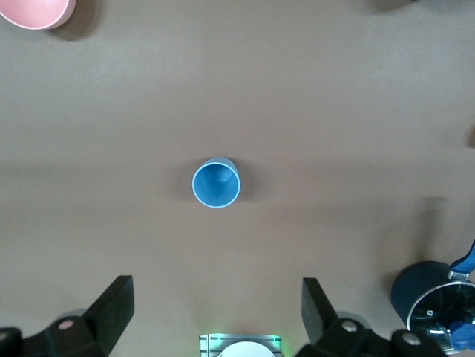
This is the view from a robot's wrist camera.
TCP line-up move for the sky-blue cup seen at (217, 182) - Left 3.0 cm / up 0.6 cm.
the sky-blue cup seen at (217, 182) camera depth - 57.6 cm.
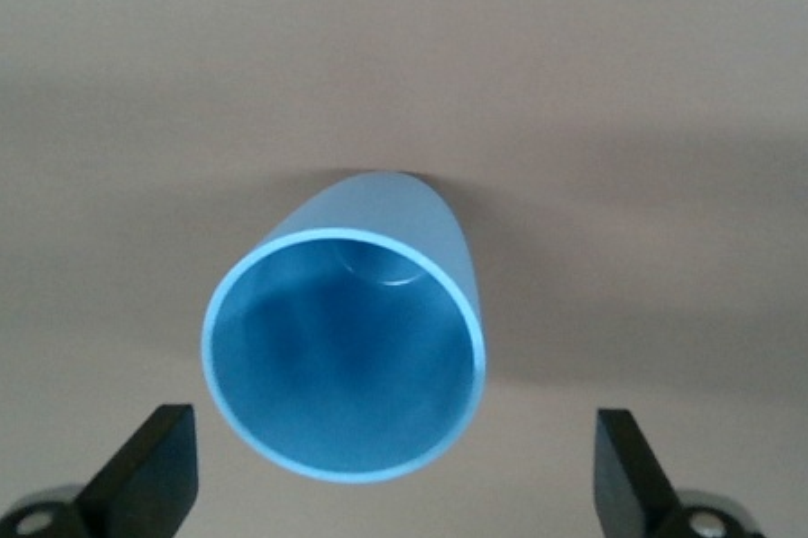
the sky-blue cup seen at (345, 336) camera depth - 26.2 cm.
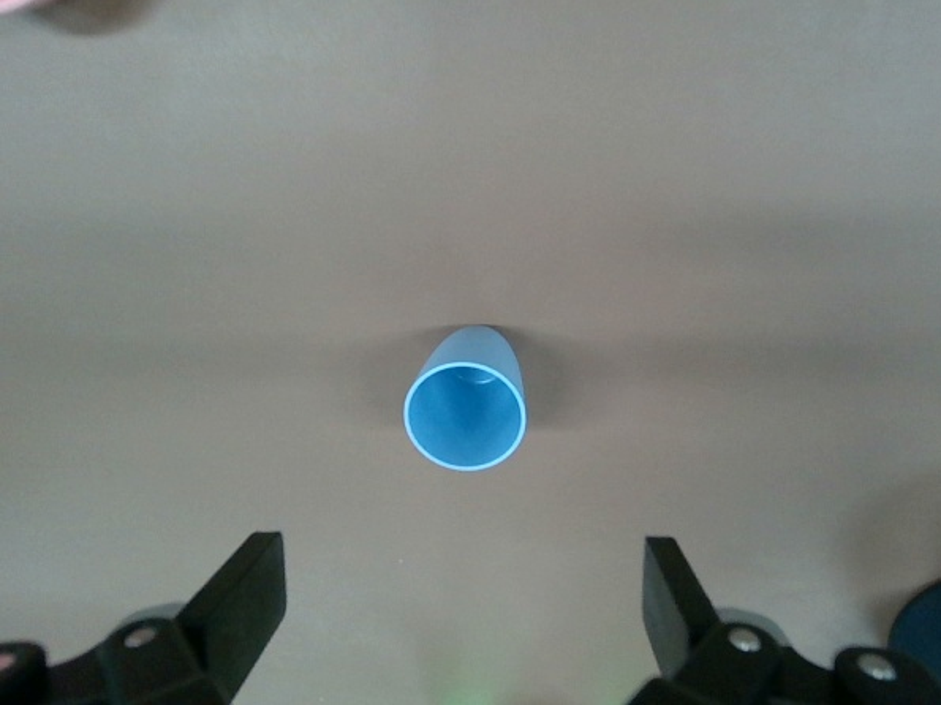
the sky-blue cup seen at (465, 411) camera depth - 46.7 cm.
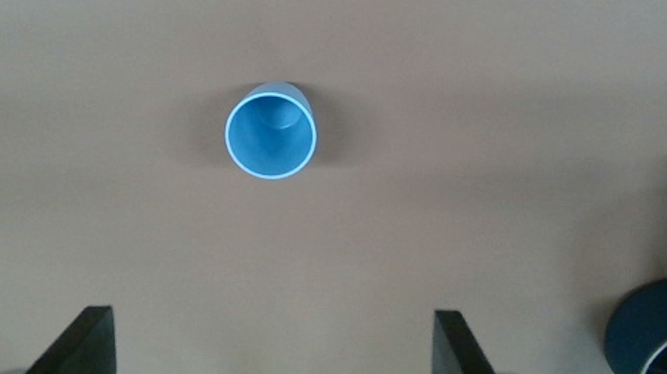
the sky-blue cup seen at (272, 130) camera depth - 57.2 cm.
